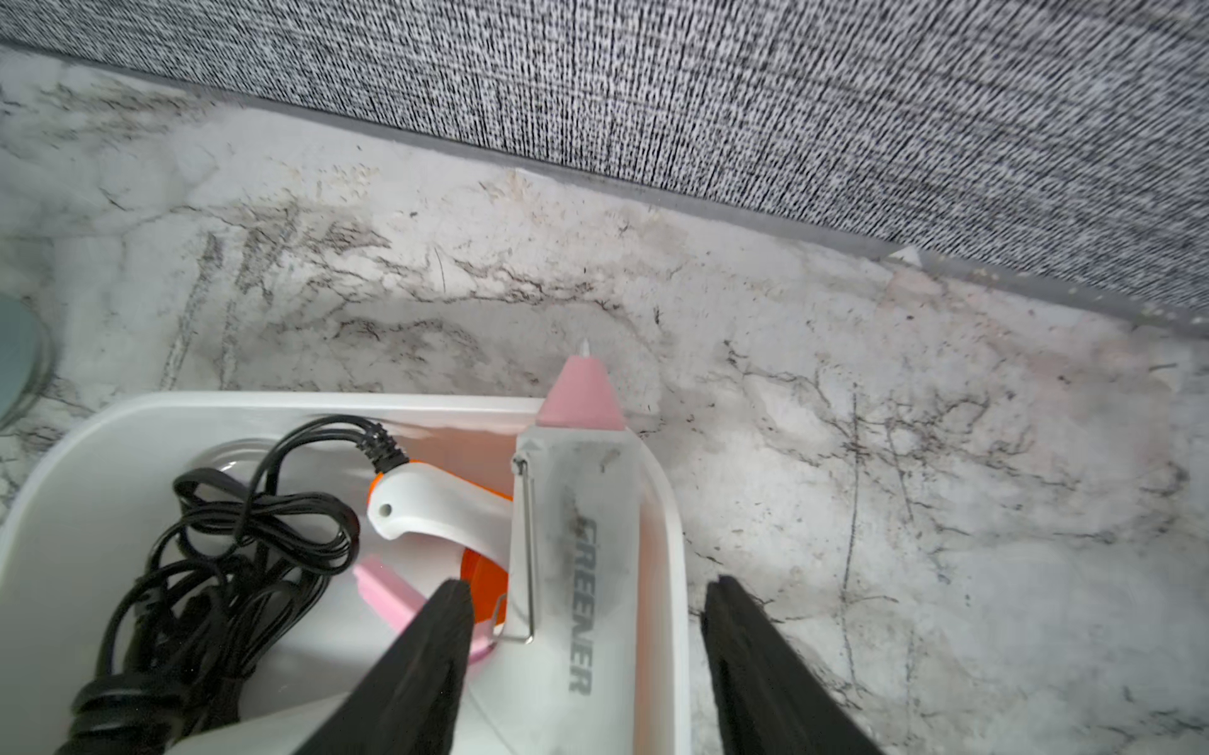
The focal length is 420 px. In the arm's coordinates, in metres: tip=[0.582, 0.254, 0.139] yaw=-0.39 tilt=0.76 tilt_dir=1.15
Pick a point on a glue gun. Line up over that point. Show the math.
Glue gun: pixel (574, 524)
Going straight down, the gripper lands at: (588, 587)
Gap right in the image ≈ -0.004 m
Gap up in the image ≈ 0.016 m
Image right, in the arm's axes = (cos(yaw), sin(yaw)) = (cos(-0.39), sin(-0.39)) = (0.925, -0.380)
Image up, in the arm's axes = (-sin(yaw), cos(yaw)) = (0.380, 0.925)
Move = gap right * image right + gap up * image up = -0.004 * (0.925, -0.380) + 0.016 * (0.380, 0.925) = (0.002, 0.016) m
Goal = tip + move = (0.582, 0.254) + (0.002, 0.016) = (0.584, 0.270) m
Distance to move = sqrt(0.002^2 + 0.016^2) = 0.016 m
Lined up already (within 0.02 m)? 0.016 < 0.02, so yes
